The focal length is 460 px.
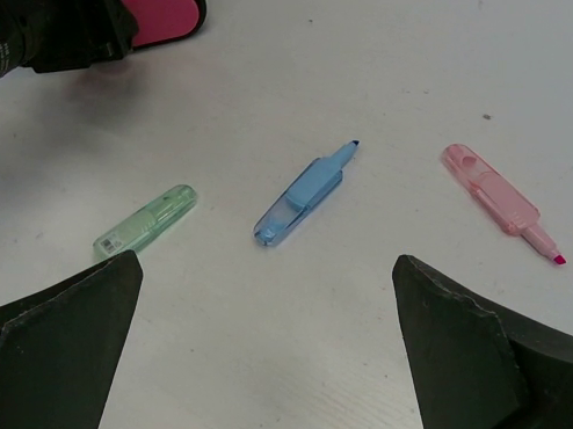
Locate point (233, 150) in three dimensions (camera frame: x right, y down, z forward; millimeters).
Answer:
(-45, -54, 385)

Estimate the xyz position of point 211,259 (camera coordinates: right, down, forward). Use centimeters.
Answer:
(-5.4, 3.2, 32.9)

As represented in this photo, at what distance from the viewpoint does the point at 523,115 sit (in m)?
0.375

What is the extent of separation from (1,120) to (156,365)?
0.307 metres

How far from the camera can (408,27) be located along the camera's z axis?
45.2cm

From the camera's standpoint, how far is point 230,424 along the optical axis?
267mm

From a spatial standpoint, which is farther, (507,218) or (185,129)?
(185,129)

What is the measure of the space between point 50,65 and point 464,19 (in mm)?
384

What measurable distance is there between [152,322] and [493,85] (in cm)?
34.3

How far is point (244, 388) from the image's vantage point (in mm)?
278

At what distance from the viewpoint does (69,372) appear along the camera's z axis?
0.102 metres

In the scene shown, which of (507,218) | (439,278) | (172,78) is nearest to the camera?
(439,278)

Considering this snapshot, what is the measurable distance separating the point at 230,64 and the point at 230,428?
329mm

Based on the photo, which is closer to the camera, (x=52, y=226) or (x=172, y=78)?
(x=52, y=226)

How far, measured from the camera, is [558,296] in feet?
0.951

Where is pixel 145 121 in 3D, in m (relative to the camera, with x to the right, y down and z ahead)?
(-0.129, -0.085, 0.414)

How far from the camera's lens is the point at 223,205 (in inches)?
13.95

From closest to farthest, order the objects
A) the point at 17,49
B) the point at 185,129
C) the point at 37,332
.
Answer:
the point at 37,332 < the point at 17,49 < the point at 185,129

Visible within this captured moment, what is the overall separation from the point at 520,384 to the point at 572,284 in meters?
0.266

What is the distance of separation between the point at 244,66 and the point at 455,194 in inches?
9.26

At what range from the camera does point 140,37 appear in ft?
1.489

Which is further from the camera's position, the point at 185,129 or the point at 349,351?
the point at 185,129

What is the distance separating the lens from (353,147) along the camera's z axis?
36.4 cm
